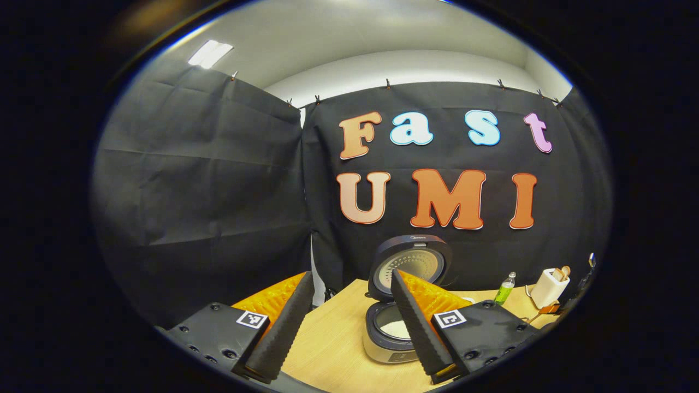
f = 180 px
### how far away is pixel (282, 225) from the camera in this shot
937 mm.

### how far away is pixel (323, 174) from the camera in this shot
1133 mm.

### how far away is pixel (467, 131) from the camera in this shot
648 mm.

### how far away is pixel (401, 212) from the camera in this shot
826 mm.

